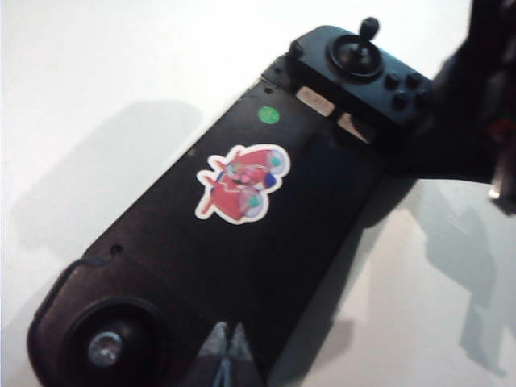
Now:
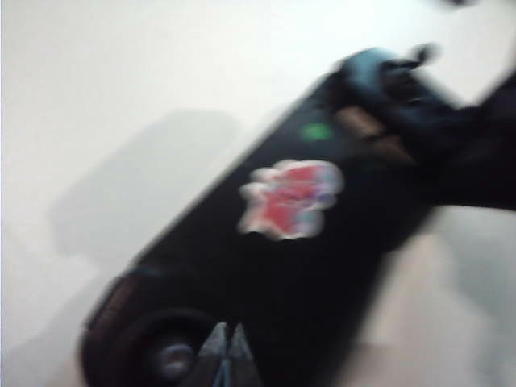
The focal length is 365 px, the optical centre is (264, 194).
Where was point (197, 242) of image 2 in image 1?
[142, 230]
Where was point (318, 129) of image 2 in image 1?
[270, 112]
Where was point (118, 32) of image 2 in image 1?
[76, 30]
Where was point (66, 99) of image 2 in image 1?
[26, 100]
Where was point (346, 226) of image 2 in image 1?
[294, 208]
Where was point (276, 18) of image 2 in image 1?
[238, 1]
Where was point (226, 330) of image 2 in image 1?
on the gripper
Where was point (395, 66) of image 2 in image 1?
[348, 42]
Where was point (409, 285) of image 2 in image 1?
[374, 261]
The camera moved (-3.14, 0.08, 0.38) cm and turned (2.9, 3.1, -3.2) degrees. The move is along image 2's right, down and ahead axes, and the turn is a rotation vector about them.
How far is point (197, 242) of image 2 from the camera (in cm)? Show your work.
In image 1: (142, 230)
Lens distortion: small
Corrected for the turn = (142, 230) rotated by (-2.9, -3.1, 3.2) degrees = (116, 242)
Parallax in x = 116 - 197 = -81 px
Pixels from centre = 116 - 264 = -148 px
Depth = (focal length * move right - pixels from centre * move ahead) / parallax = (365 * (-3.14) - (-148) * 0.38) / (-81) = (-1146.1 - (-56.24)) / (-81) = -1089.86 / (-81) = 13.5 cm
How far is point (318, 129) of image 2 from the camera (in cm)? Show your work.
In image 1: (270, 112)
Lens distortion: small
Corrected for the turn = (270, 112) rotated by (-2.9, -3.1, 3.2) degrees = (254, 131)
Parallax in x = 254 - 318 = -64 px
Pixels from centre = 254 - 264 = -10 px
Depth = (focal length * move right - pixels from centre * move ahead) / parallax = (365 * (-3.14) - (-10) * 0.38) / (-64) = (-1146.1 - (-3.8)) / (-64) = -1142.3 / (-64) = 17.8 cm
